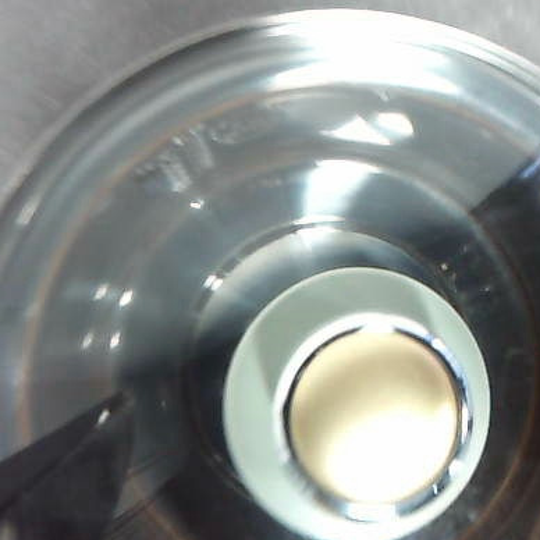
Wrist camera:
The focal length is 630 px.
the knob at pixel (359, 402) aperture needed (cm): 4.0
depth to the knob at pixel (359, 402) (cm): 14.2
